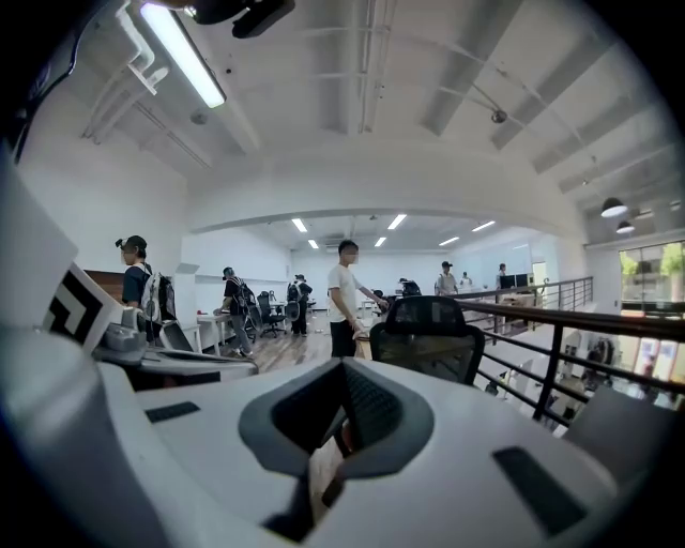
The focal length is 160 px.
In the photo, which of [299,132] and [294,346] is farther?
[294,346]

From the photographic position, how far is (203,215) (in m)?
1.94

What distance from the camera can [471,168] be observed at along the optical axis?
2011mm

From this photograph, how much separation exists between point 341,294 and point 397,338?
3.213 feet

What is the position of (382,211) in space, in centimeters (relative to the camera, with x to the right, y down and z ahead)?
(51.7, -85.5, 201.5)

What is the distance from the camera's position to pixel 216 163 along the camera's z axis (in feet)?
6.44

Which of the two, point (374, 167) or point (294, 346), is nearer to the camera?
point (374, 167)

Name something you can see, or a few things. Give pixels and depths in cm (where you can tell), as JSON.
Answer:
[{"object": "railing", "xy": [556, 352]}, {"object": "chair", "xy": [425, 334], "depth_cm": 66.7}]

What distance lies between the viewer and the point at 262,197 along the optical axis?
6.304 feet

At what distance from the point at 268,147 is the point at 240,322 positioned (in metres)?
3.02

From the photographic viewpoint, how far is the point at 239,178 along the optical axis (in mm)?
1943

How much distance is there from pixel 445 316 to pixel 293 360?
2.62m

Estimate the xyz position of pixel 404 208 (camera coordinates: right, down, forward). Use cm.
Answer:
(78.1, -87.9, 192.5)

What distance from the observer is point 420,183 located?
6.405 feet

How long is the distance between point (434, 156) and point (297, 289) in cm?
383.6

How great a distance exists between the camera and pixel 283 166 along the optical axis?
1935mm

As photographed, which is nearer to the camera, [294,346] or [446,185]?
[446,185]

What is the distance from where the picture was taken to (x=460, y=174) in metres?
1.99
